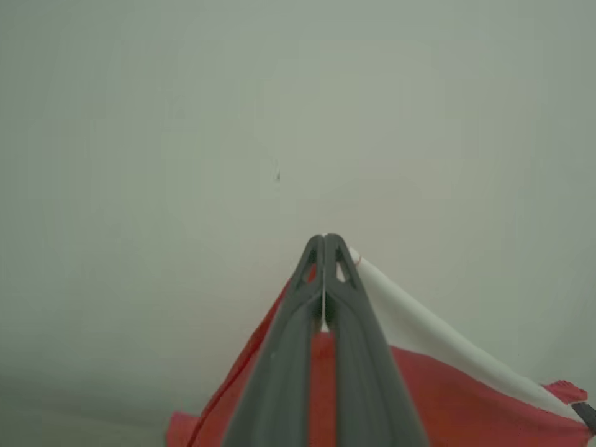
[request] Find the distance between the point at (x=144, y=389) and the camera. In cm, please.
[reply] 37.7 cm.
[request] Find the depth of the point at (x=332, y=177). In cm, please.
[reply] 41.8 cm.
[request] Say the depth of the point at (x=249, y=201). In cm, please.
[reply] 36.2 cm.
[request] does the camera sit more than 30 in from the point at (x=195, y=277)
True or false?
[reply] False.
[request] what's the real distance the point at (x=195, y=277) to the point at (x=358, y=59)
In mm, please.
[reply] 345 mm.
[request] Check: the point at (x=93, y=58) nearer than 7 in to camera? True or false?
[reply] False.
